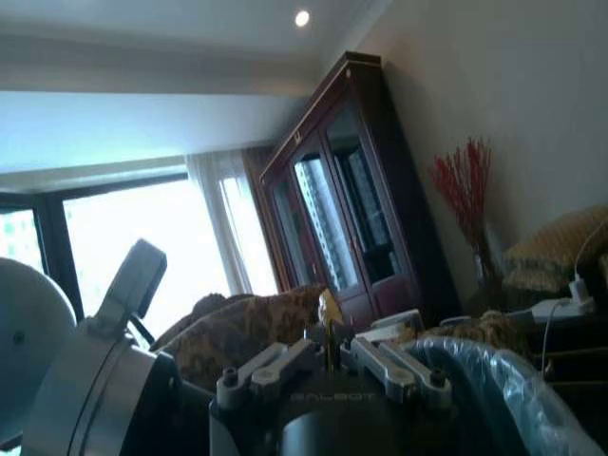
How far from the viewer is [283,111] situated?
10.187 feet

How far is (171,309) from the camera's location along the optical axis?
9.970 feet

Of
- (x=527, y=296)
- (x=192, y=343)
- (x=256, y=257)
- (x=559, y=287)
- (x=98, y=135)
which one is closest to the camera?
(x=192, y=343)

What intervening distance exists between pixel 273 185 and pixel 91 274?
1815mm

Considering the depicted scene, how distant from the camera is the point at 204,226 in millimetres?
3297

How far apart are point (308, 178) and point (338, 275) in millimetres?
728

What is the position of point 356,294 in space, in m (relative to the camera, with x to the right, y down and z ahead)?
(0.401, 0.374, 2.512)

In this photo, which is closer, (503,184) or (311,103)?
(503,184)

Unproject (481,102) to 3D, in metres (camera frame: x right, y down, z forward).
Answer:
(1.113, -0.626, 1.966)

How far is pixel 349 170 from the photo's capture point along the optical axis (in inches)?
97.14

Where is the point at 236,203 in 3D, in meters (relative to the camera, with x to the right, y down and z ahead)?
(-0.800, -0.243, 3.468)

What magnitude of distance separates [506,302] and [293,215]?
6.347 feet

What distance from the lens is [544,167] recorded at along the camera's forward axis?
175.0 centimetres

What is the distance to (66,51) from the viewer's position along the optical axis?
1879mm

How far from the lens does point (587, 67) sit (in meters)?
1.570

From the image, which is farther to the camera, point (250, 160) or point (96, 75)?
point (250, 160)

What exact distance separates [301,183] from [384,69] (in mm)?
1034

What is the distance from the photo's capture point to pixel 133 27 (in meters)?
1.969

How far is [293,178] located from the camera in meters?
3.027

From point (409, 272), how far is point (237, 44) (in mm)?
1863

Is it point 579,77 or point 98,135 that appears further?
point 98,135

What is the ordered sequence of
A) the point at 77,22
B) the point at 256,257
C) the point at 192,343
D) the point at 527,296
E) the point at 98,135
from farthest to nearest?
the point at 256,257
the point at 98,135
the point at 77,22
the point at 527,296
the point at 192,343

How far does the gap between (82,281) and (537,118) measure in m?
3.554
